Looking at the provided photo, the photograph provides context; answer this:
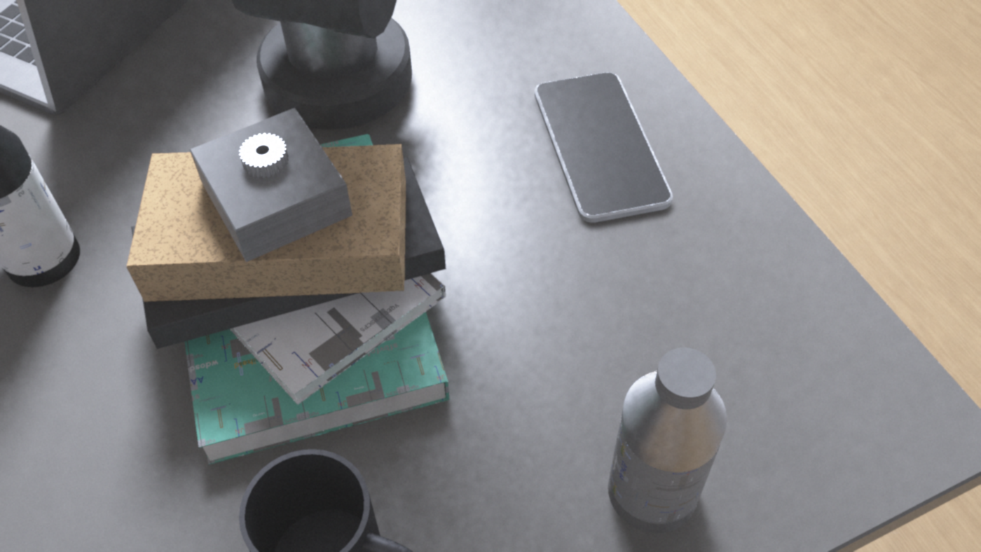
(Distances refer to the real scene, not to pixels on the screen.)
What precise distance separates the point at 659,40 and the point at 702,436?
6.066 feet

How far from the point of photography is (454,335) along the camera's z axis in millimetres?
697

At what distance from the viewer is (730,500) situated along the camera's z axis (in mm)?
620

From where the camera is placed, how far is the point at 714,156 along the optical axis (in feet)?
2.618

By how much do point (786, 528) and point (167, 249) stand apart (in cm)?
42.6

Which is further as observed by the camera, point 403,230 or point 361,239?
point 403,230

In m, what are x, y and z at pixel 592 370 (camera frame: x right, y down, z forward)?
(0.071, 0.066, 0.678)

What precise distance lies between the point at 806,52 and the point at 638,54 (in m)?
1.491

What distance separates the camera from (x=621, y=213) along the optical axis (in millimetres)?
754

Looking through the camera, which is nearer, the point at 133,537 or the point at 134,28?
the point at 133,537

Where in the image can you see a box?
(311, 264)

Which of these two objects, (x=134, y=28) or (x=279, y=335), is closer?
(x=279, y=335)

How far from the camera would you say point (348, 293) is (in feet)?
2.186

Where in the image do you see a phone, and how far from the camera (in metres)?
(602, 148), 0.794 metres

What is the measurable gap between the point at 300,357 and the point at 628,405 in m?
0.226

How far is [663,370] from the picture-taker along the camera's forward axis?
1.665 ft

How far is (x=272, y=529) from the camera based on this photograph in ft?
1.929

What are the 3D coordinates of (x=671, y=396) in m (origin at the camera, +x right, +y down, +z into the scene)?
(0.094, 0.062, 0.503)

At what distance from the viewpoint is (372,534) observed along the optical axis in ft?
1.755
